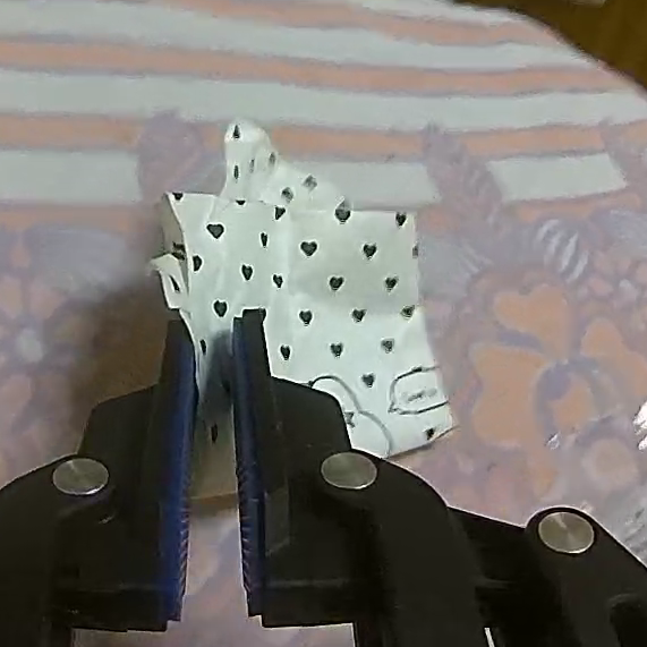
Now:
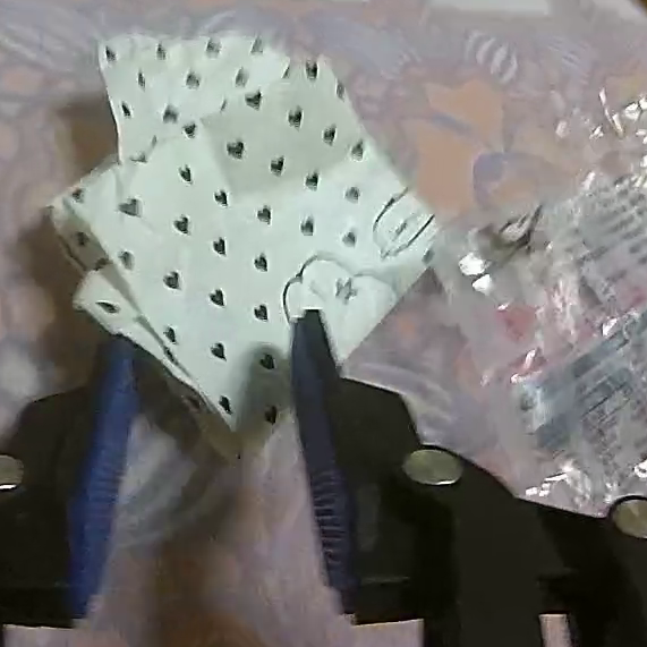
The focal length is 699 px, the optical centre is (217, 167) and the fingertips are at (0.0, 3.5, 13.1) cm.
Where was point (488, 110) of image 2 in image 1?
[556, 316]
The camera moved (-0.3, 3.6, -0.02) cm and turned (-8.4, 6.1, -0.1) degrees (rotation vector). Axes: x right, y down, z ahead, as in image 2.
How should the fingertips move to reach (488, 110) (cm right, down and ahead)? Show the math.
Same point in image 1: (556, 316)
Lens distortion: too large to triangulate
Estimated depth ≈ 21.8 cm
Right of the camera ≈ 9.0 cm
Down from the camera ≈ -1.9 cm
From the fingertips = (right, down, depth) - fingertips = (9.0, -1.9, 21.8) - (0.0, 3.5, 13.1) = (9.0, -5.4, 8.7) cm
Would closing now pinch that exact spot? no
